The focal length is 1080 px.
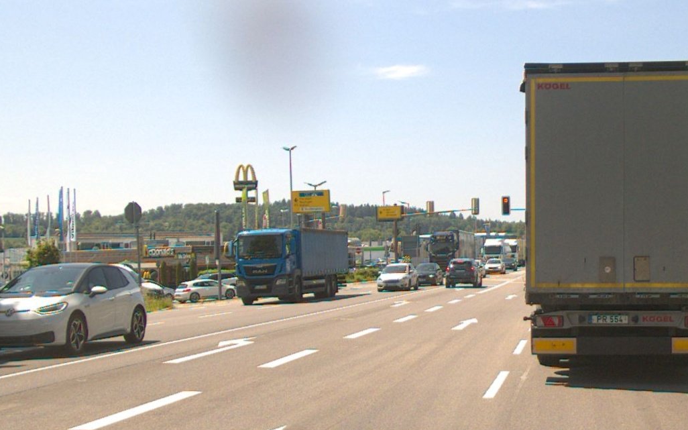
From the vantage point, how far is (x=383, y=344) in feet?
68.0

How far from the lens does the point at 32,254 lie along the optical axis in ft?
270

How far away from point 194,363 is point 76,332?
3.55 metres

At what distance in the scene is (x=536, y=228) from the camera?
13499 millimetres

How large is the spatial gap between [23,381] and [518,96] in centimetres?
757

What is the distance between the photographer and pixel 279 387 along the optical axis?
1386 centimetres

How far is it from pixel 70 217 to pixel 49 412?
73037 millimetres

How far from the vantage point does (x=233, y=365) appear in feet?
55.5

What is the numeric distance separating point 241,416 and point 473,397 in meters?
2.88

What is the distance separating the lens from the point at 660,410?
11.0 metres

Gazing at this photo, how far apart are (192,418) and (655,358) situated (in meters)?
8.79

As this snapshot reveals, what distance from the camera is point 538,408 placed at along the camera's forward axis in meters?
11.5

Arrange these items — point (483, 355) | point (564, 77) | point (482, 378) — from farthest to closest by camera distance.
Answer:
1. point (483, 355)
2. point (482, 378)
3. point (564, 77)

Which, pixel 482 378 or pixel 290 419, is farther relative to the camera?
pixel 482 378

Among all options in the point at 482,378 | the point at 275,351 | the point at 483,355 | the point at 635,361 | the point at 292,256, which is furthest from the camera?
the point at 292,256

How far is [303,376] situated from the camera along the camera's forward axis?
49.2ft

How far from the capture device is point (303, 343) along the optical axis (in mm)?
20752

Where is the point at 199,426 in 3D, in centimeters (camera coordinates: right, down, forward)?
(-138, 194, 1053)

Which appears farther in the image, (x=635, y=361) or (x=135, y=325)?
(x=135, y=325)

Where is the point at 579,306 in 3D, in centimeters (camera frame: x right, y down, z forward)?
(350, 130, 1586)

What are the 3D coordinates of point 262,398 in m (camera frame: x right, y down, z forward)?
(-0.93, 2.02, 12.61)

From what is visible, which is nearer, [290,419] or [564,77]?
[290,419]

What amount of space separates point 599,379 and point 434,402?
3306 mm
